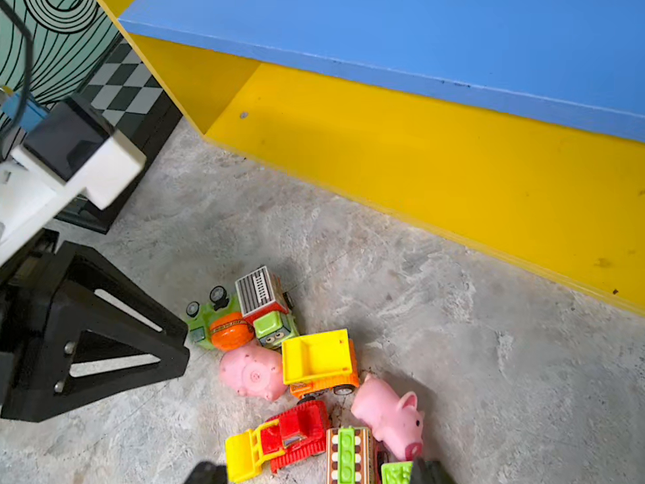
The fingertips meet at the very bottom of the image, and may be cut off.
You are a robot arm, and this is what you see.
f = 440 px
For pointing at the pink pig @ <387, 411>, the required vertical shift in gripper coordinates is down.
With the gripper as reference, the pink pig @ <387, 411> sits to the right.
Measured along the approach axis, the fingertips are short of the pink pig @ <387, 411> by 4.4 in.
